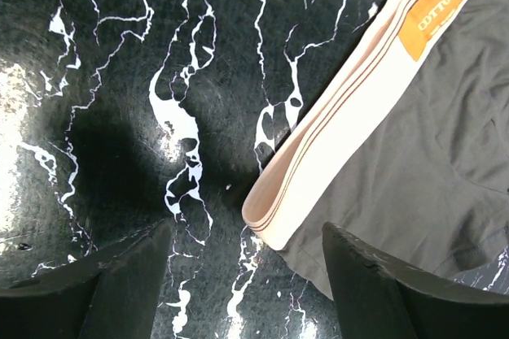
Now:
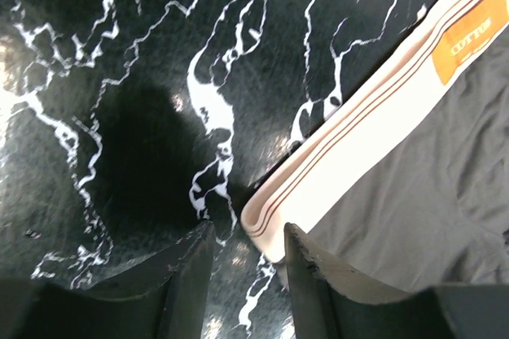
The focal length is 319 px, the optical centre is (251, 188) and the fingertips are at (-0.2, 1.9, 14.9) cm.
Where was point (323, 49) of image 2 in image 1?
[277, 56]
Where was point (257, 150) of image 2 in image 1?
[224, 155]
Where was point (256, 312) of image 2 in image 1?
[243, 305]
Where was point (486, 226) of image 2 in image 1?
[488, 185]
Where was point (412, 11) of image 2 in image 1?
[363, 10]
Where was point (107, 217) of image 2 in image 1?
[90, 227]
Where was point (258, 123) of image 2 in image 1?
[222, 130]
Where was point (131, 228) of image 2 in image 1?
[114, 236]
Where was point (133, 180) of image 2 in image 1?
[110, 192]
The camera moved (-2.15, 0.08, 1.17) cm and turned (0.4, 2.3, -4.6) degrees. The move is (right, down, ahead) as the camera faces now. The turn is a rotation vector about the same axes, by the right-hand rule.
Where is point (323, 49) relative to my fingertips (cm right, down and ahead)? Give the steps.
In image 1: (277, 56)
Lens distortion: small
Corrected for the turn = (277, 56) rotated by (-0.4, -2.3, 4.6) degrees = (274, 61)
Shift in x = 274 - 323 = -49 px
Pixels from centre = 274 - 251 = 23 px
Depth = (focal length * move right - pixels from centre * move ahead) / shift = (319 * (-2.15) - 23 * 1.17) / (-49) = (-685.85 - 26.91) / (-49) = -712.76 / (-49) = 14.5 cm
Right of the camera = (x - centre x) * depth / focal length = (323 - 251) * 14.5 / 319 = 3.3 cm
Down from the camera = (y - centre y) * depth / focal length = (49 - 188) * 14.5 / 319 = -6.3 cm
From the fingertips = (right, down, depth) - fingertips = (3.3, -6.3, 14.5) - (-0.2, 1.9, 14.9) = (3.5, -8.2, -0.4) cm
Is that point where the fingertips would close? no
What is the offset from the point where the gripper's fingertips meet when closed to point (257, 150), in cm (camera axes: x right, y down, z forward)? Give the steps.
In image 1: (224, 155)
Lens distortion: small
Corrected for the turn = (224, 155) rotated by (-0.4, -2.3, 4.6) degrees = (214, 155)
Shift in x = 214 - 257 = -43 px
Pixels from centre = 214 - 251 = -37 px
Depth = (focal length * move right - pixels from centre * move ahead) / shift = (319 * (-2.15) - (-37) * 1.17) / (-43) = (-685.85 - (-43.29)) / (-43) = -642.56 / (-43) = 14.9 cm
Right of the camera = (x - centre x) * depth / focal length = (257 - 251) * 14.9 / 319 = 0.3 cm
Down from the camera = (y - centre y) * depth / focal length = (150 - 188) * 14.9 / 319 = -1.8 cm
From the fingertips = (right, down, depth) - fingertips = (0.3, -1.8, 14.9) - (-0.2, 1.9, 14.9) = (0.5, -3.7, 0.0) cm
Is that point where the fingertips would close? no
